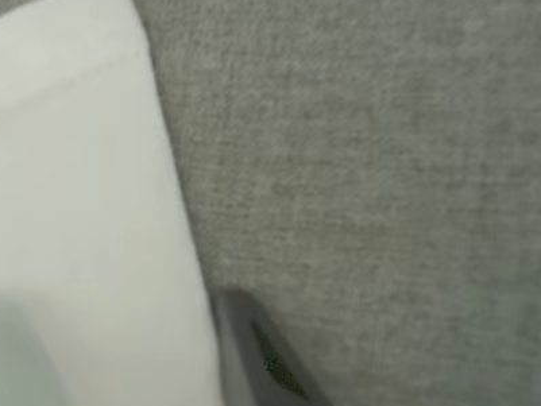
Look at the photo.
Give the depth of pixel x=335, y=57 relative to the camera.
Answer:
Around 102 mm.
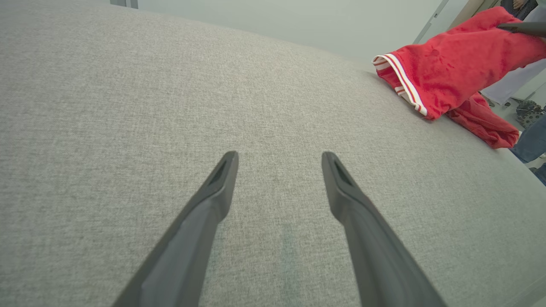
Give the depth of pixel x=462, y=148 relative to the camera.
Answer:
Around 284 mm.
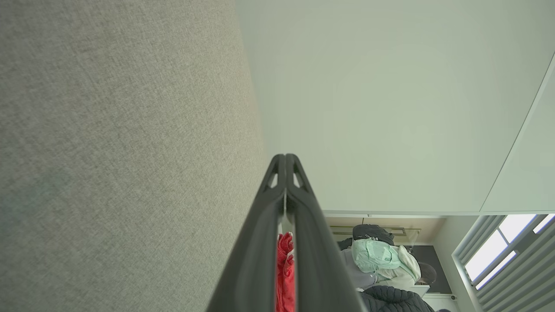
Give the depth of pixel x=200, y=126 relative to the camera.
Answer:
Around 212 mm.
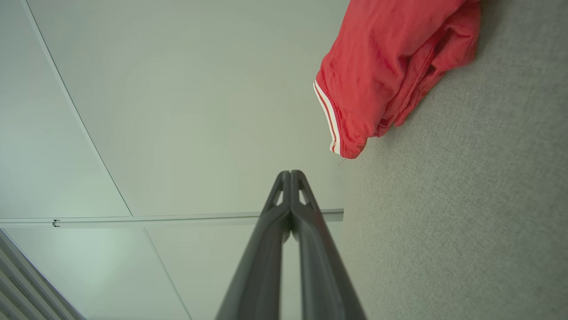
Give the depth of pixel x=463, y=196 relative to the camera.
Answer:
Around 143 mm.
